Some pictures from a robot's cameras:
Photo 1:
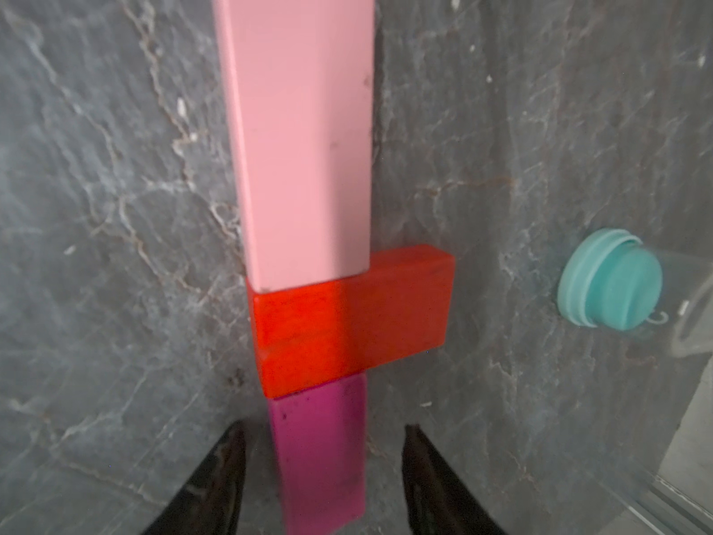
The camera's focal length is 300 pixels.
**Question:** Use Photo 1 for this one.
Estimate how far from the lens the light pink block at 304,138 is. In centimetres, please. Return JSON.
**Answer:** {"result_cm": 6.1}

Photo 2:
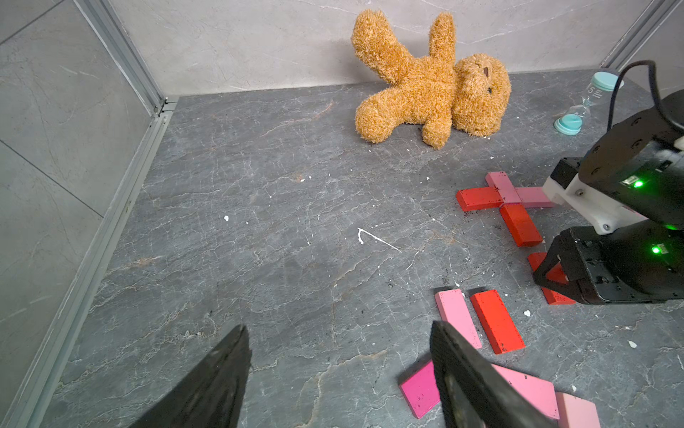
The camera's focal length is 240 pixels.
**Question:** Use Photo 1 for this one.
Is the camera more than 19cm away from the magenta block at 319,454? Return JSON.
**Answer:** {"result": false}

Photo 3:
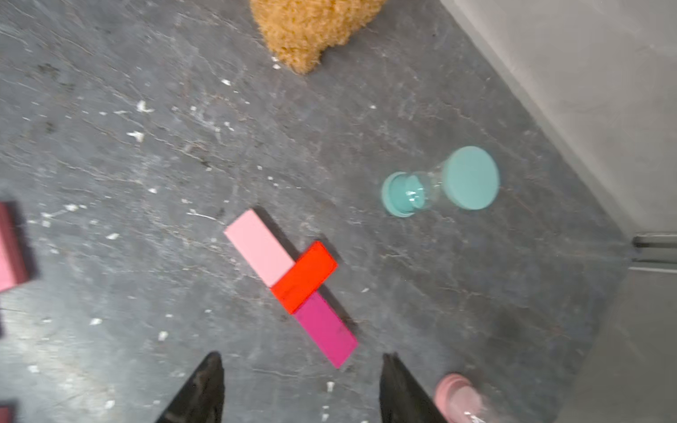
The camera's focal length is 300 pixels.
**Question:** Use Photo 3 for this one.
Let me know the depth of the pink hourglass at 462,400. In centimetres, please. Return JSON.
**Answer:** {"result_cm": 30.2}

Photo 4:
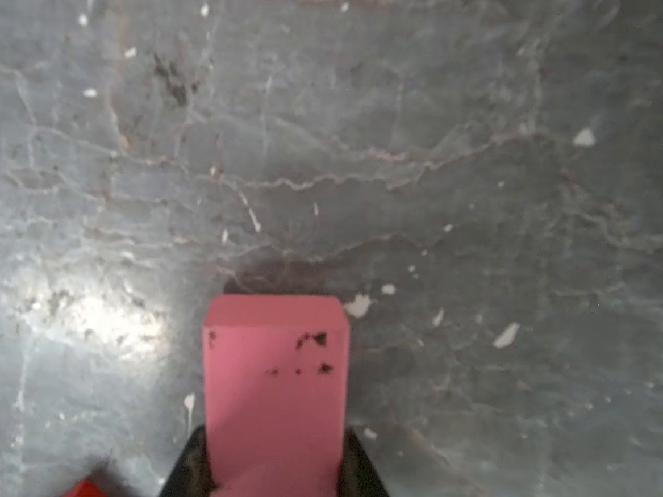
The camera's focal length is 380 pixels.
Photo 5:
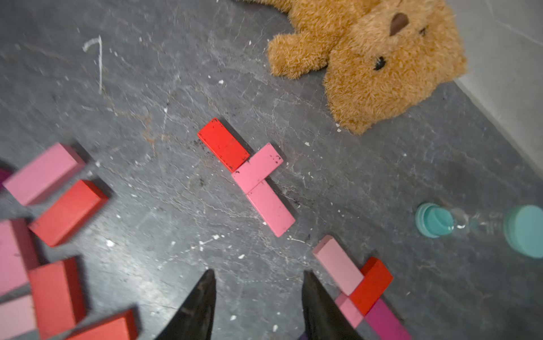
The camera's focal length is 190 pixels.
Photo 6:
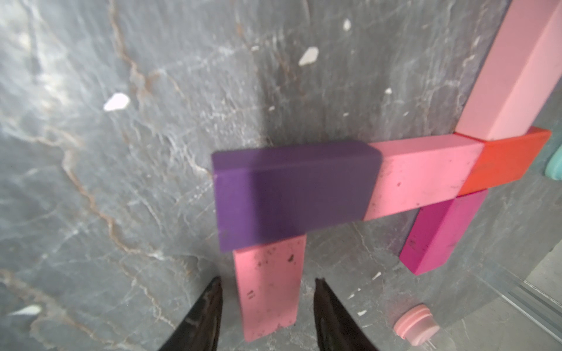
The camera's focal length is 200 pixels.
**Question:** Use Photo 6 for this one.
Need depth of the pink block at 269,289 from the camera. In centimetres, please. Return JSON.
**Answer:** {"result_cm": 8.3}

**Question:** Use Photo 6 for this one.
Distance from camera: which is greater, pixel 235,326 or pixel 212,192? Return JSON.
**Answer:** {"result": "pixel 235,326"}

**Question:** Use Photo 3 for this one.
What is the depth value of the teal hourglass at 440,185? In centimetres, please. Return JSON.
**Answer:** {"result_cm": 23.9}

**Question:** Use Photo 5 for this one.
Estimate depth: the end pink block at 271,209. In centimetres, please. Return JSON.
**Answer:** {"result_cm": 22.6}

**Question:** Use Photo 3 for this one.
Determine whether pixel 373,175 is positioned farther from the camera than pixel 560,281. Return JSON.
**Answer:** {"result": false}

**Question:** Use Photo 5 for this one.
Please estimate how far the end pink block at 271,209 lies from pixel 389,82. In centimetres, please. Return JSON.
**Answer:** {"result_cm": 17.7}

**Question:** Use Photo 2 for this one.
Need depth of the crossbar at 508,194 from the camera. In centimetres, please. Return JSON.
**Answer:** {"result_cm": 37.0}

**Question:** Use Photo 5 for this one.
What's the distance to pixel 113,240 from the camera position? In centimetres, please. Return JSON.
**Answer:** {"result_cm": 20.7}

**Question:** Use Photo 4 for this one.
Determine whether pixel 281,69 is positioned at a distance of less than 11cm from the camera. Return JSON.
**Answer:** {"result": true}

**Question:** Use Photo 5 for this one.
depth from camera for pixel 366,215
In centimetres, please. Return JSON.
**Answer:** {"result_cm": 25.6}

